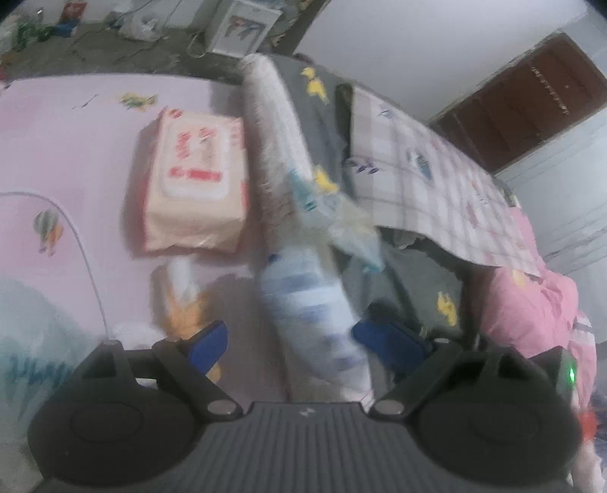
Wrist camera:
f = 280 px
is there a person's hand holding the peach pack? no, nobody's hand is on it.
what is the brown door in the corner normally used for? it's for getting in and out of a room and closing it off.
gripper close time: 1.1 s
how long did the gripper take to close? it took 1.1 s to close.
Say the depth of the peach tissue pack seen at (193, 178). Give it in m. The camera is 0.270 m from the peach tissue pack seen at (193, 178).
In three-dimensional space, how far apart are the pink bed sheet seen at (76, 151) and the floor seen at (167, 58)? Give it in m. Best guess: 1.132 m.
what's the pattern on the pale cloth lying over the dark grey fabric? checked lines with small prints
